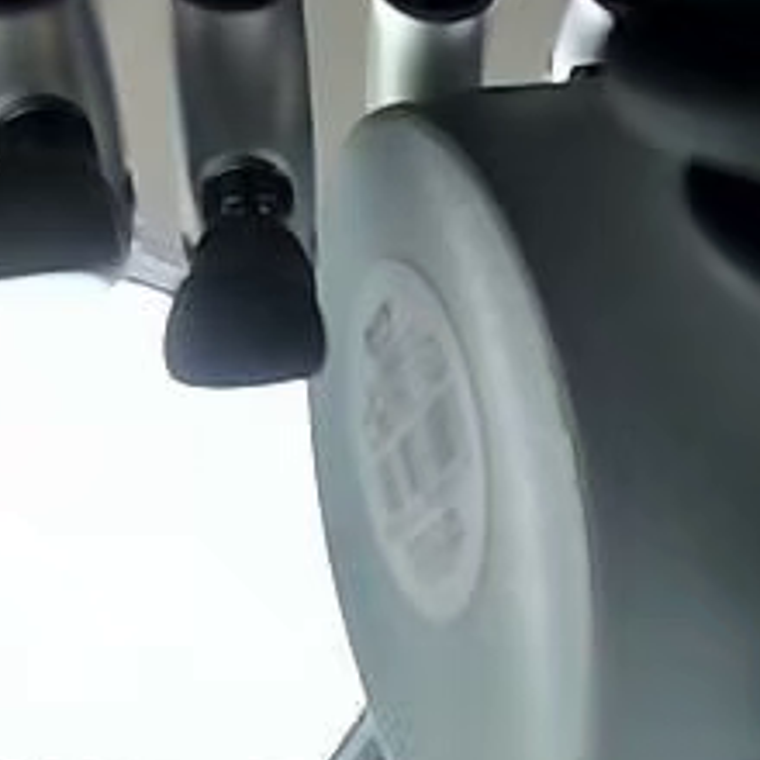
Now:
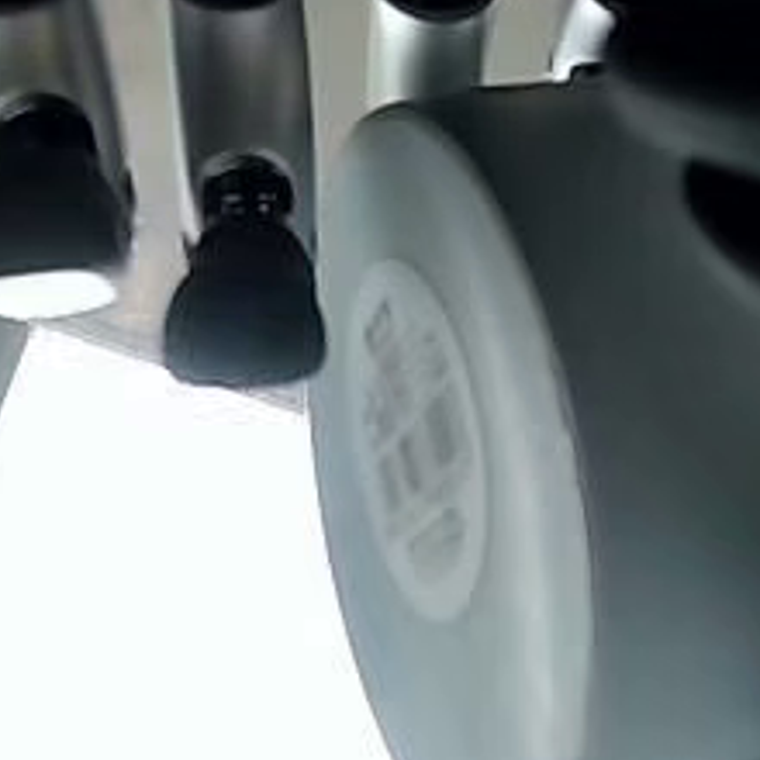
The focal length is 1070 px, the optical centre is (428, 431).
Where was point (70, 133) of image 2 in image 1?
on the gripper
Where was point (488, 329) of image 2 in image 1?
moved
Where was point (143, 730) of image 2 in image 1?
[77, 602]
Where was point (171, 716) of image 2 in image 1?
[102, 589]
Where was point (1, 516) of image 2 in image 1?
out of view
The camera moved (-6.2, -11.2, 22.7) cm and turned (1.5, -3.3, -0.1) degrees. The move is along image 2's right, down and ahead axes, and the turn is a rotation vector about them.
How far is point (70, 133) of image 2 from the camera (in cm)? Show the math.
Same point in image 1: it moves with the camera, so can't triangulate
Estimated depth ≈ 11.5 cm
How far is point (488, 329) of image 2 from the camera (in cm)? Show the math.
Same point in image 1: it moved, so can't triangulate
Estimated depth ≈ 9.7 cm
